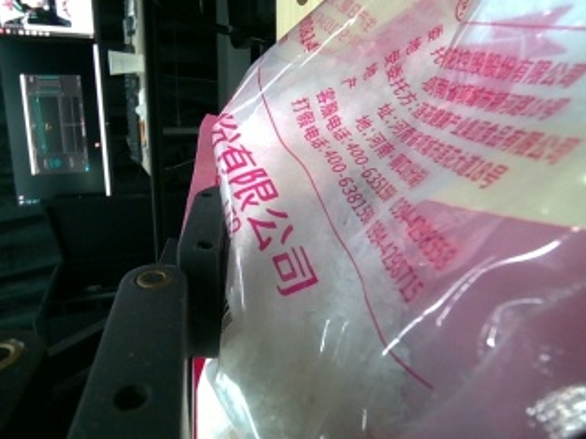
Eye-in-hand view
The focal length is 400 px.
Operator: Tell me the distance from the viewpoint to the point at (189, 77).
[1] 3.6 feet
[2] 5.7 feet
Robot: 2
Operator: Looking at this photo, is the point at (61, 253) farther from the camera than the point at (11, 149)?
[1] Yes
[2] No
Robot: 1
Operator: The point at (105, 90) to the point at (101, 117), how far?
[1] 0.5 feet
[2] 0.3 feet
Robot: 2
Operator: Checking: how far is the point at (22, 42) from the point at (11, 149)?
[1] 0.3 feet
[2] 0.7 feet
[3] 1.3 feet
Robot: 3
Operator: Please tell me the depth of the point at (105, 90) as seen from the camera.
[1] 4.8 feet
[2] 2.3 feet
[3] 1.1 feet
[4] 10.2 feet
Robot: 1
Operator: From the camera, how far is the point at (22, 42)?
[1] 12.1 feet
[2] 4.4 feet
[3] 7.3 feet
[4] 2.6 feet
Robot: 2
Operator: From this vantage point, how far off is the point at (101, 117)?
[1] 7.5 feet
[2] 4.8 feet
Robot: 2
